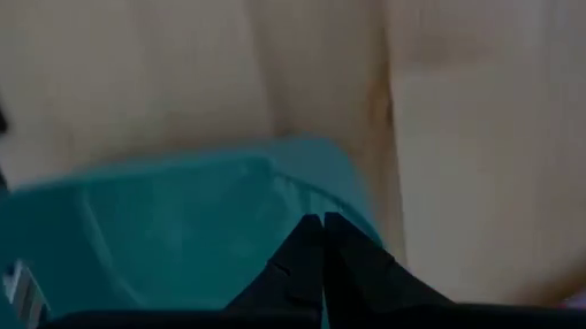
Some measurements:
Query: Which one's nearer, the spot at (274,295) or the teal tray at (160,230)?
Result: The nearer one is the spot at (274,295).
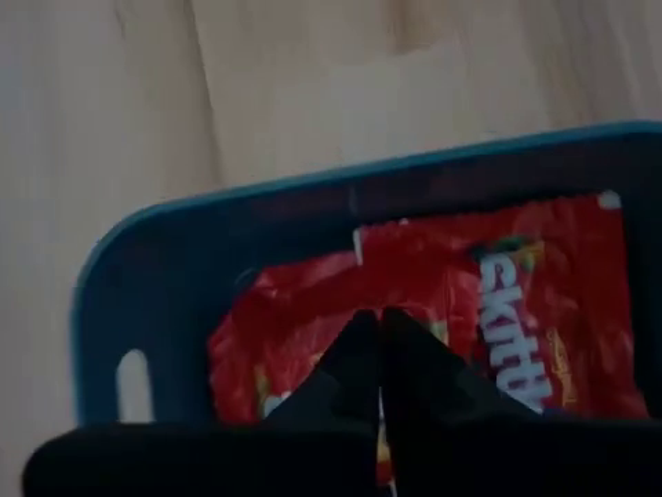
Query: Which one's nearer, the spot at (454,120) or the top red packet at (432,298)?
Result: The nearer one is the top red packet at (432,298).
